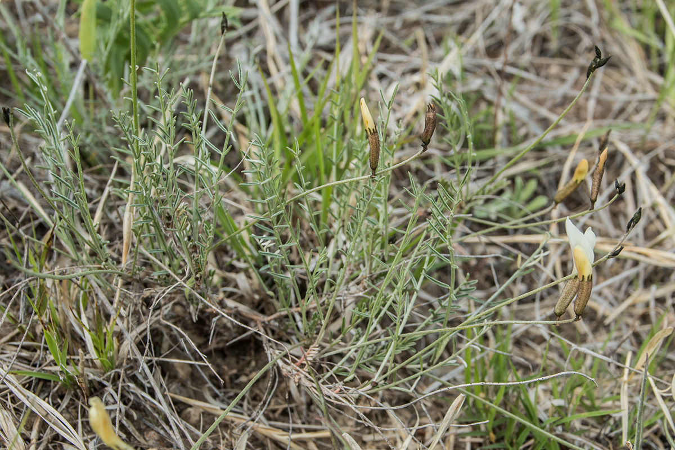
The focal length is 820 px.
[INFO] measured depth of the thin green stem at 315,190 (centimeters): 22.8
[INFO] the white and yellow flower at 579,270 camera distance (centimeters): 21.3
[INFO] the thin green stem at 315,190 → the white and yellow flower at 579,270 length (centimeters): 7.4
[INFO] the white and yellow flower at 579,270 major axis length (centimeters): 2.5
